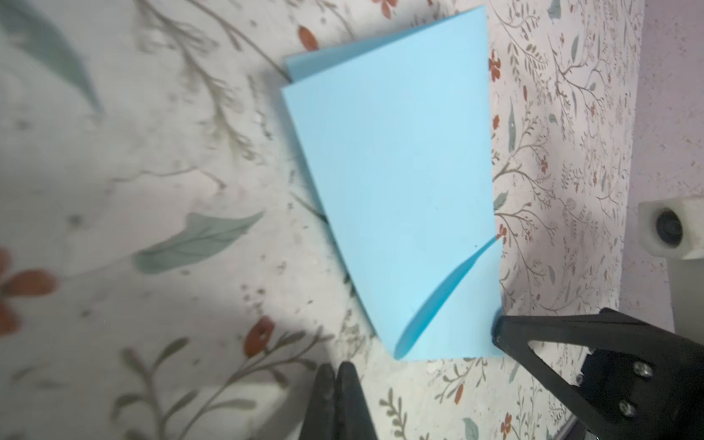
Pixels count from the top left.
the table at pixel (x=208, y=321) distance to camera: 7.1 cm
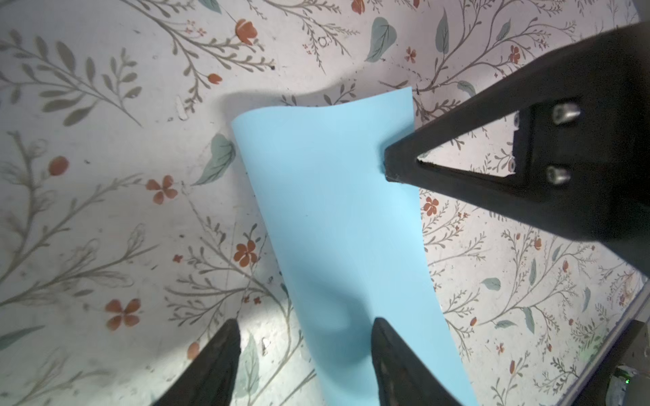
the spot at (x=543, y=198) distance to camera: 8.8 cm
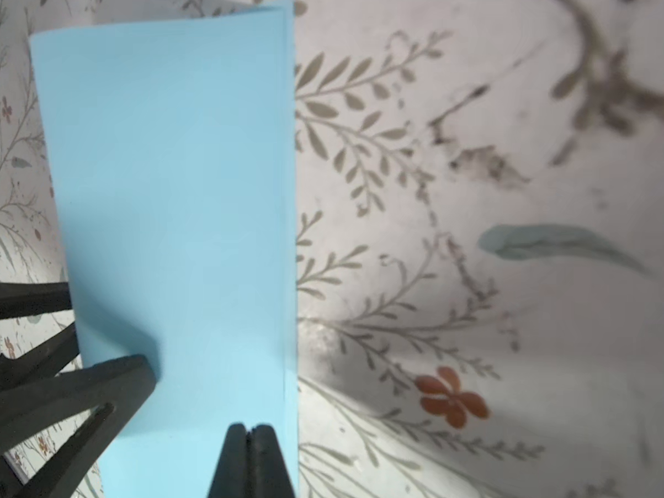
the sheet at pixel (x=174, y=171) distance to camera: 10.4 cm
